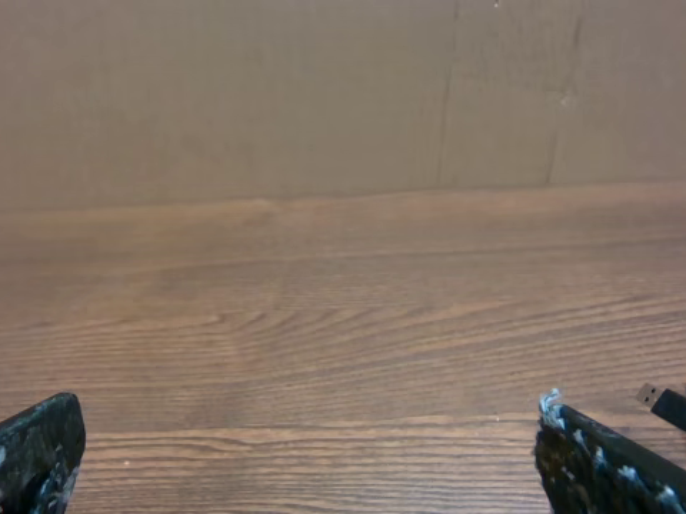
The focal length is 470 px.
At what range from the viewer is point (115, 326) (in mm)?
393

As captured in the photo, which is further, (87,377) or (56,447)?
(87,377)

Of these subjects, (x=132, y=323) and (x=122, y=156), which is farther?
(x=122, y=156)

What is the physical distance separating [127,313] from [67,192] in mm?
297

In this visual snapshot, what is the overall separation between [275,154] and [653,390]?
0.470 metres

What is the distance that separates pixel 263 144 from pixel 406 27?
0.718 ft

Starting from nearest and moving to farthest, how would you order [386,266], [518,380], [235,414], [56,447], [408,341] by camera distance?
[56,447] < [235,414] < [518,380] < [408,341] < [386,266]

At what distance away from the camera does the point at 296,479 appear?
0.268m

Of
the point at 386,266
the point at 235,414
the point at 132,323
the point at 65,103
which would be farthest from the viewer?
the point at 65,103

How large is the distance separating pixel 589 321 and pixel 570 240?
0.464 feet

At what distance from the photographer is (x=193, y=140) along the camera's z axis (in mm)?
583

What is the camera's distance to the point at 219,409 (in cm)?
31.3

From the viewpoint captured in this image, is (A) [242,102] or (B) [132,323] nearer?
(B) [132,323]

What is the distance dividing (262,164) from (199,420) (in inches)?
14.85

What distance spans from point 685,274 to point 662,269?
1.8 centimetres

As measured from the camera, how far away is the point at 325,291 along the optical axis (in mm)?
432

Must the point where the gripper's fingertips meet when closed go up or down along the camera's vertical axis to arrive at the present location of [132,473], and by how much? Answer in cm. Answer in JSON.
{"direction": "down", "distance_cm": 9.7}

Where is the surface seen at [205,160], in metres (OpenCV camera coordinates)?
(-0.180, -0.126, 0.596)

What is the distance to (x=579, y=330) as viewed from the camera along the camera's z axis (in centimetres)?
37.7

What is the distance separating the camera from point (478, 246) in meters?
0.499

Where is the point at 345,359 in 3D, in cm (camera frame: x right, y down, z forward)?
(0.1, 7.8, 35.5)

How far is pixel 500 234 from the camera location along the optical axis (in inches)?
20.47

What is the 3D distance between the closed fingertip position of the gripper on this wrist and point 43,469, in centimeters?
5.0

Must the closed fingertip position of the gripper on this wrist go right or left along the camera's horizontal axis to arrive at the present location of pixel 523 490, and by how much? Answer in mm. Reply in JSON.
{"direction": "right", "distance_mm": 107}

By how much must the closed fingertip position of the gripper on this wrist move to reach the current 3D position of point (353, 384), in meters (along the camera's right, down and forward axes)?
(0.014, 0.057, 0.237)

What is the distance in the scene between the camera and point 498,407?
1.025 ft

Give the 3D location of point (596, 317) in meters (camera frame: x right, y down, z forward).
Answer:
(0.208, 0.050, 0.391)
